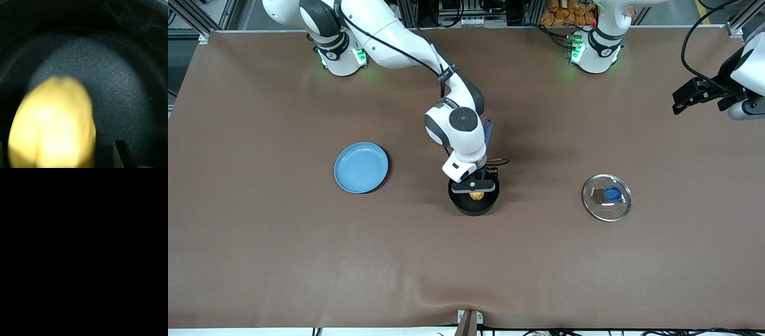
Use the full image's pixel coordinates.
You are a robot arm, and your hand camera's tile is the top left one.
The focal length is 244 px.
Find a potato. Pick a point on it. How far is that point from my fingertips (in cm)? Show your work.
Where the fingertips would meet: at (58, 150), depth ≈ 16.4 cm
Potato: at (52, 143), depth ≈ 13.9 cm
Forward = object depth − fingertip depth = 13.9 − 16.4 = -2.5 cm
Right of the fingertips ≈ -0.1 cm
Down from the fingertips ≈ -1.3 cm
Distance = √(forward² + right² + down²) = √((-2.5)² + (-0.1)² + (-1.3)²) = 2.8 cm
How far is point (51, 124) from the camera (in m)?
0.141
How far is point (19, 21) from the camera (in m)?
0.157
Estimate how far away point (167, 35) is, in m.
0.135
